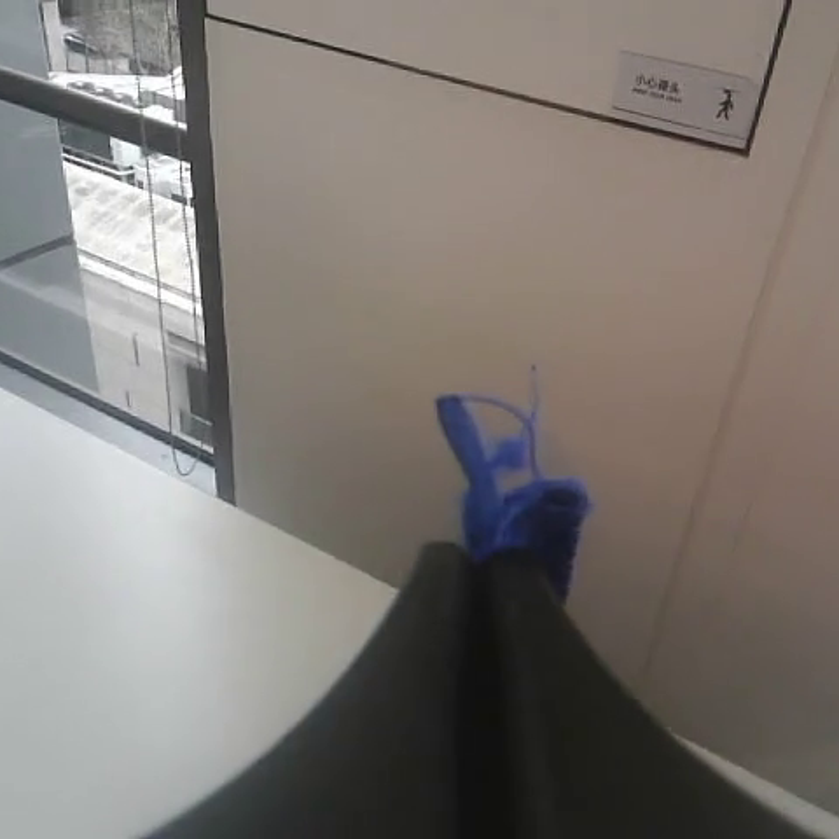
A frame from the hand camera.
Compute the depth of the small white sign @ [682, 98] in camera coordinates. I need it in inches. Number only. 35.3
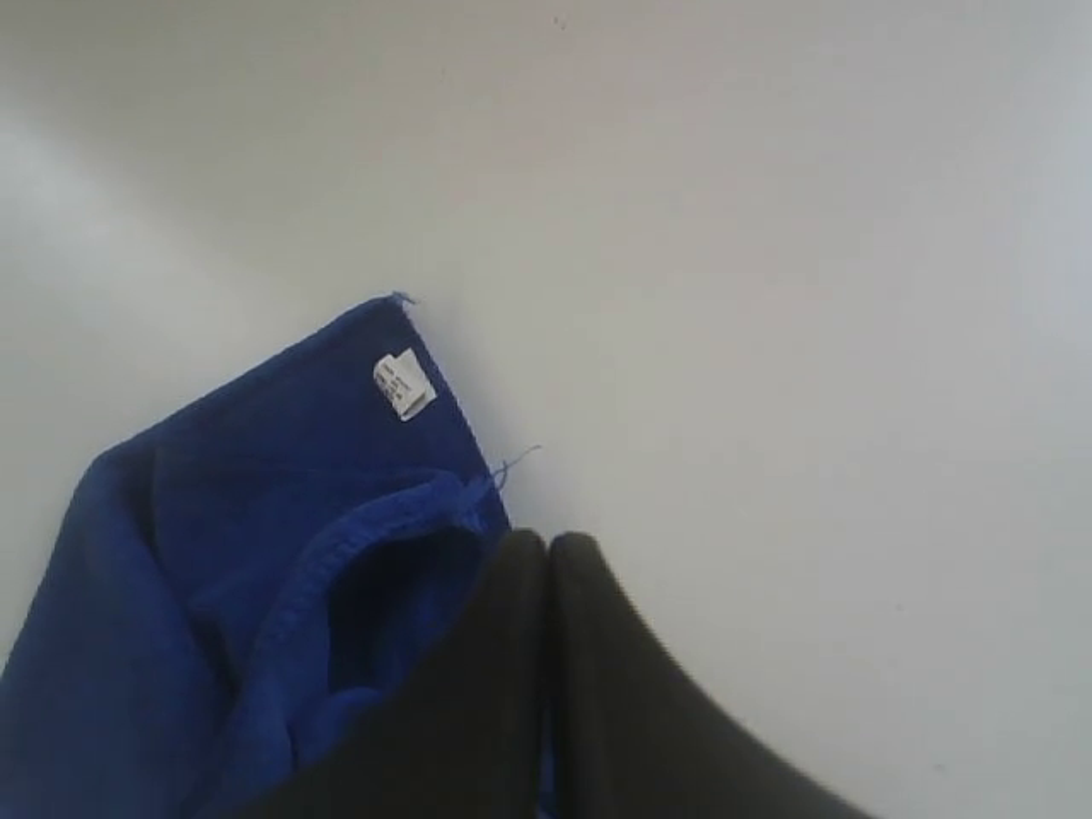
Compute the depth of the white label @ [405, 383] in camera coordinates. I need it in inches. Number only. 13.2
